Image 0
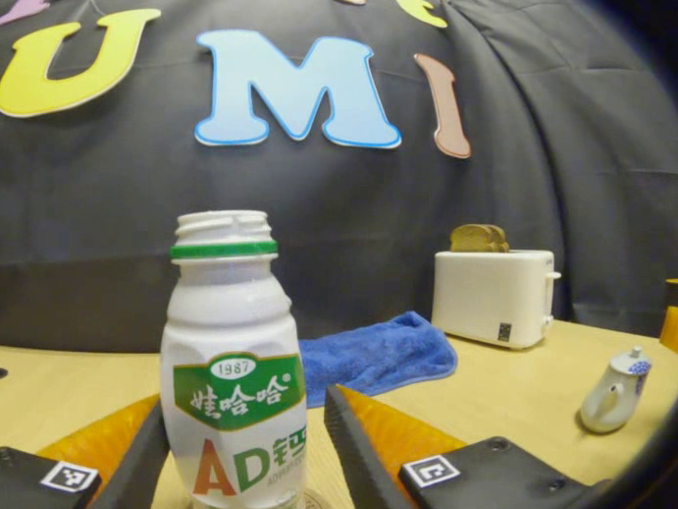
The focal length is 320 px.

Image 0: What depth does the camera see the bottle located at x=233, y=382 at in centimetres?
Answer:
9.0 cm
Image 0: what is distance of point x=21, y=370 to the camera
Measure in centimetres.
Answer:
24.6 cm
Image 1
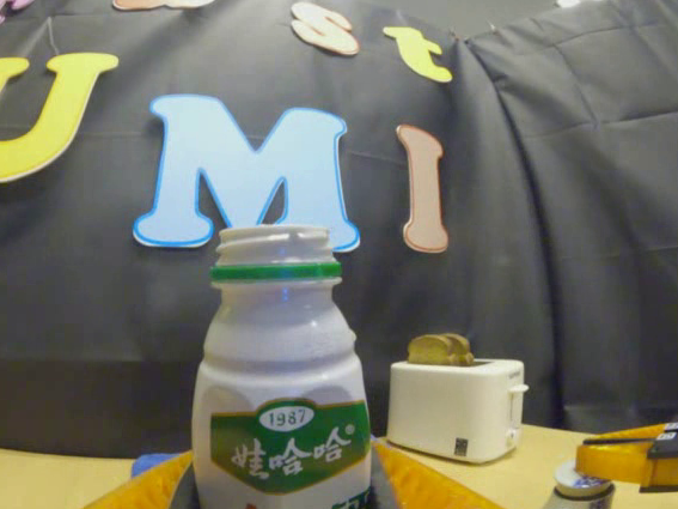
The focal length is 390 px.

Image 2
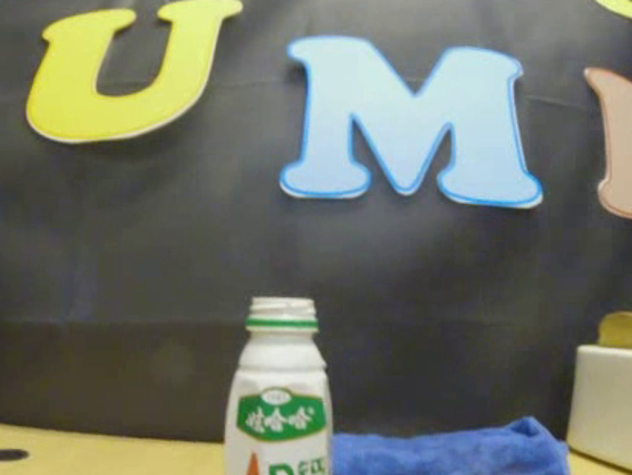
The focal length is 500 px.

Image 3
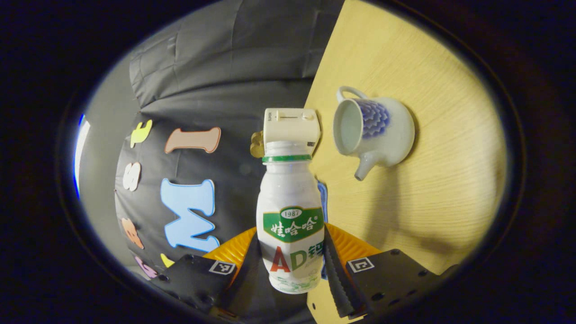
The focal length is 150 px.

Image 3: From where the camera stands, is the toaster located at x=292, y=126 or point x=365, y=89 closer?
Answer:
point x=365, y=89
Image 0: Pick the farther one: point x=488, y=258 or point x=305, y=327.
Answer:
point x=305, y=327
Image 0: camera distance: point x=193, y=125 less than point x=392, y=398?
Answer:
nope
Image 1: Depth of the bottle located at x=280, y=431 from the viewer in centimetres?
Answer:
8.3 cm
